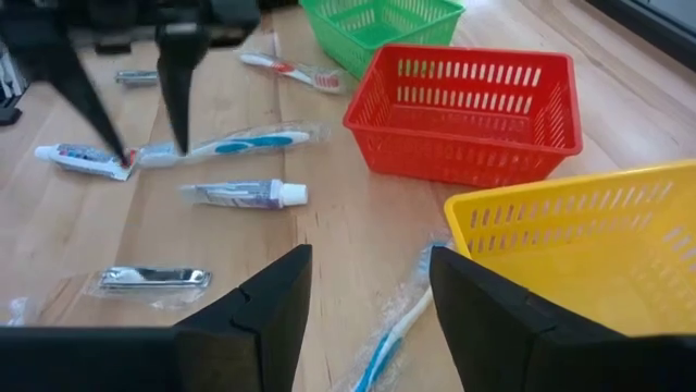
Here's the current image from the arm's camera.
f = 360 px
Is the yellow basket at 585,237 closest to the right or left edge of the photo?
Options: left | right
right
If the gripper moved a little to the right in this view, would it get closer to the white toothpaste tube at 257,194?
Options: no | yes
no
